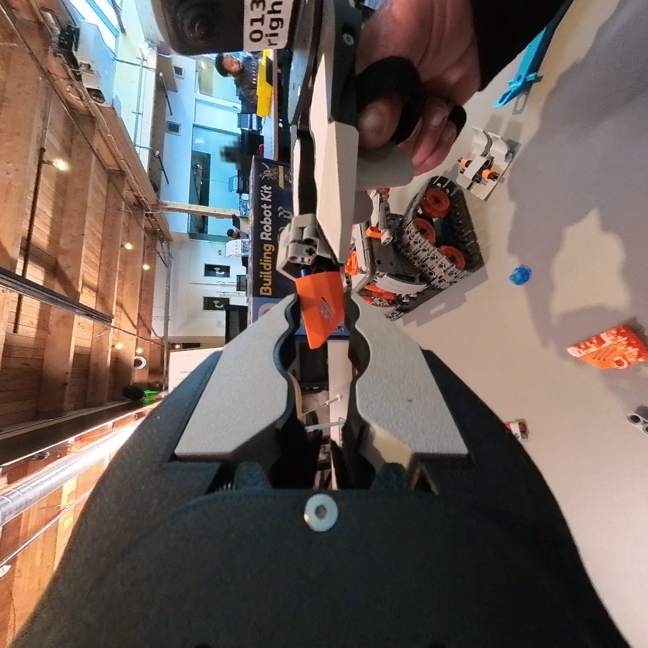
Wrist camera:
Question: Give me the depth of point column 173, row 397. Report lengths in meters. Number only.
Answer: 0.076

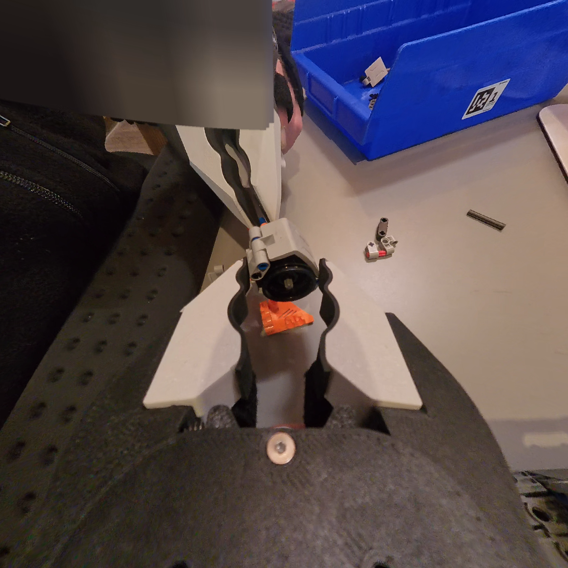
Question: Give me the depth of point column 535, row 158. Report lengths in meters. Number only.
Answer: 0.255

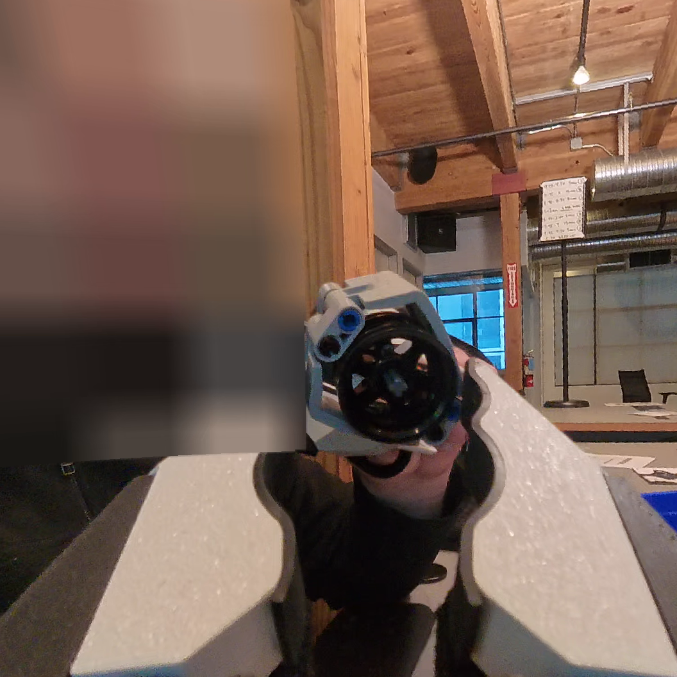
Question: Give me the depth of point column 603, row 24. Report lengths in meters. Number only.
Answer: 3.804

